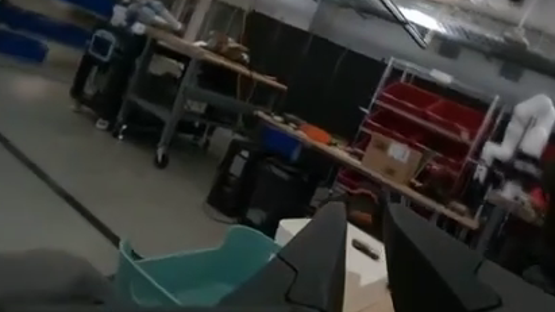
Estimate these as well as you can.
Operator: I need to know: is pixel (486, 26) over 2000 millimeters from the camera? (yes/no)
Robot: yes
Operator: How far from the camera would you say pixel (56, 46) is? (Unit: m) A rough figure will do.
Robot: Somewhere near 5.13 meters.
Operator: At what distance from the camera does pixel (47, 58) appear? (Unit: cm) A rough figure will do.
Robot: Depth: 516 centimeters.
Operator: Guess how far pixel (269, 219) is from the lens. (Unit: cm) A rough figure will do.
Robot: I'd say 306 centimeters.
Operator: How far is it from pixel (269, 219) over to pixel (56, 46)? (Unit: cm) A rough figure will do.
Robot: Best guess: 356 centimeters.
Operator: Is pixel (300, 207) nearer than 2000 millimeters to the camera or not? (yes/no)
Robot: no
